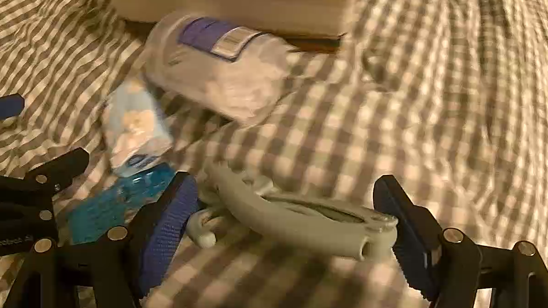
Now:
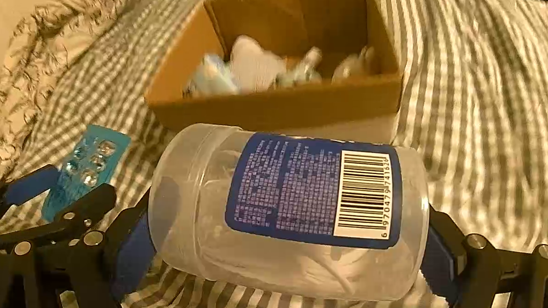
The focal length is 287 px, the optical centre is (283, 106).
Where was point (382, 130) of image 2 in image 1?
[330, 17]
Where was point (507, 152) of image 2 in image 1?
[470, 93]
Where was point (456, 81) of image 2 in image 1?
[430, 5]
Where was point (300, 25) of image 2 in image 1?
out of view
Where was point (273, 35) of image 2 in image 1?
out of view
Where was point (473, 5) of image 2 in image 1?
out of view
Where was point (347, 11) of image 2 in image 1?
out of view
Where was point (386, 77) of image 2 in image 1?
out of view
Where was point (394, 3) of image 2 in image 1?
out of view
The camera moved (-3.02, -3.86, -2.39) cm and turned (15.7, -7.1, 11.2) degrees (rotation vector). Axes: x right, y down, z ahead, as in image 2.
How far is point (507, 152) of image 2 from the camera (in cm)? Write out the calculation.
Same point in image 1: (470, 93)
Lens distortion: too large to triangulate
Estimated depth ~ 23.2 cm
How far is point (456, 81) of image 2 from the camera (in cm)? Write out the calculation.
Same point in image 1: (430, 5)
Lens distortion: too large to triangulate
Estimated depth ~ 30.5 cm
